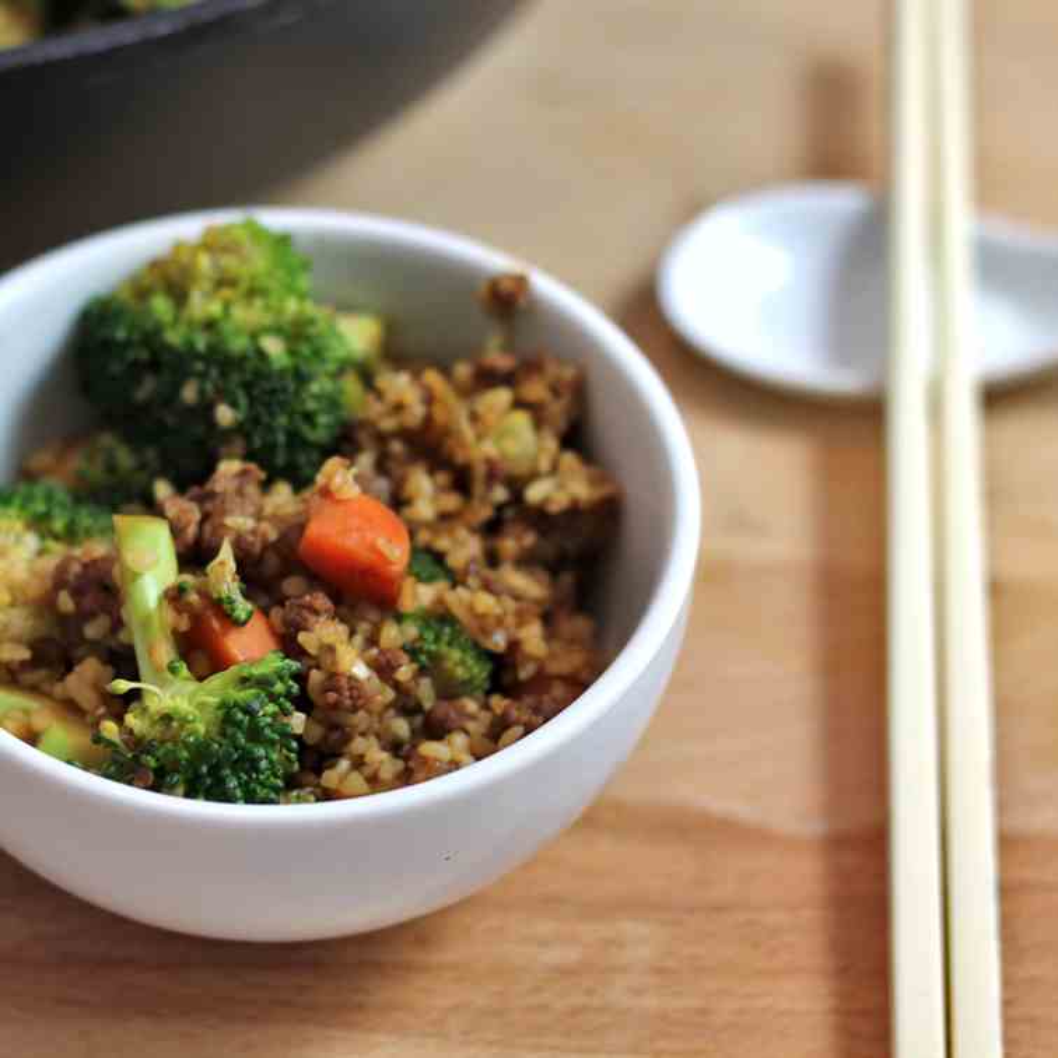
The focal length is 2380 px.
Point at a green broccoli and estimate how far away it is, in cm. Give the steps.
Location: (220, 357)
Edges: (80, 323), (346, 388)
Apparent size = √((346 - 80)² + (388 - 323)²) = 274 px
Actual size ≈ 4.5 cm
Distance from the camera = focal length · actual size / apparent size = 2380 · 4.5 / 274 = 39.1 cm
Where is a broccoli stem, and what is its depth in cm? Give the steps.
Location: (147, 594)
Edges: (139, 515), (160, 690)
Apparent size = √((160 - 139)² + (690 - 515)²) = 176 px
Actual size ≈ 2.6 cm
Distance from the camera = focal length · actual size / apparent size = 2380 · 2.6 / 176 = 35.2 cm
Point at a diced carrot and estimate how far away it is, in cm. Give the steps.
Location: (357, 547)
Edges: (312, 511), (399, 582)
Apparent size = √((399 - 312)² + (582 - 511)²) = 112 px
Actual size ≈ 1.7 cm
Distance from the camera = focal length · actual size / apparent size = 2380 · 1.7 / 112 = 36.1 cm
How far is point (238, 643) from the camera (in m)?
0.35
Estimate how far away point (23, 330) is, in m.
0.39
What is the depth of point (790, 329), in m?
0.49
